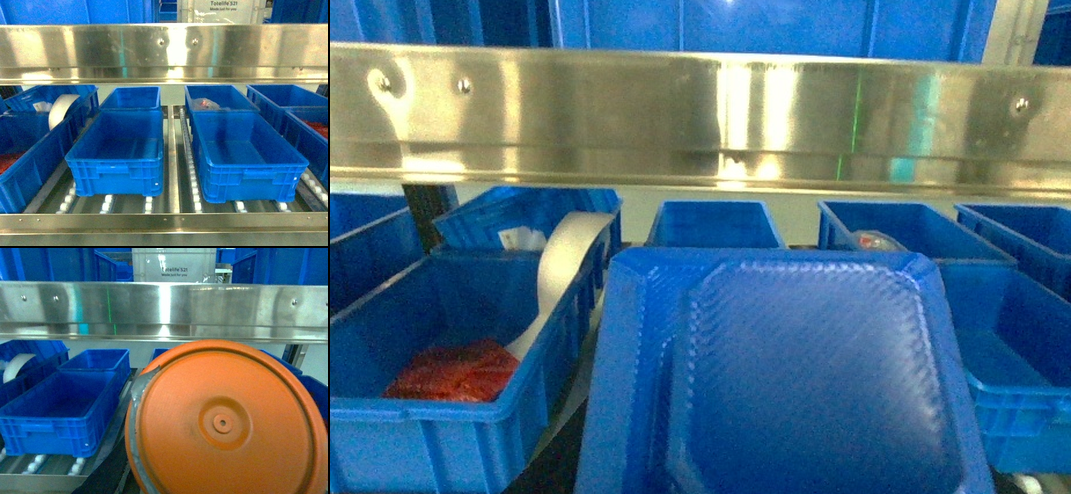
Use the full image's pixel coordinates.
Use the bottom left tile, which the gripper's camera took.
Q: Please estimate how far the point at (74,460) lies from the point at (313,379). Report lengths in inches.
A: 41.2in
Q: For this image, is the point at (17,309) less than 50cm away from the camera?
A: Yes
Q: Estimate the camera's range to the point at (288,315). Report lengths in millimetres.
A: 351mm
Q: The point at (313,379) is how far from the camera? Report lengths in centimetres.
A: 92.9cm
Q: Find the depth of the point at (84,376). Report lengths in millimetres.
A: 1040mm
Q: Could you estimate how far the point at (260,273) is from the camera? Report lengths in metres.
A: 0.673m
